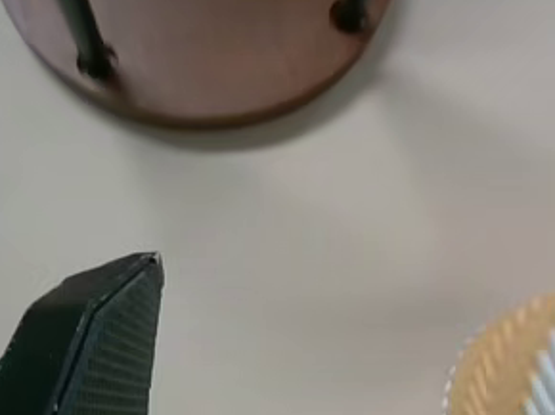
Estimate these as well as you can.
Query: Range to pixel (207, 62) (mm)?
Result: Approximately 195 millimetres.
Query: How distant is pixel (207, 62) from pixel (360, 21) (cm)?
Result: Approximately 4.1 centimetres.
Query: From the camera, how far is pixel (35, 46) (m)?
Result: Approximately 0.195 metres.
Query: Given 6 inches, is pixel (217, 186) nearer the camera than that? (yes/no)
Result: No.
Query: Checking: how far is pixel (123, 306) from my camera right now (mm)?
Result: Approximately 84 millimetres.
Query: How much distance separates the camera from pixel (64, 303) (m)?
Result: Approximately 0.079 metres.
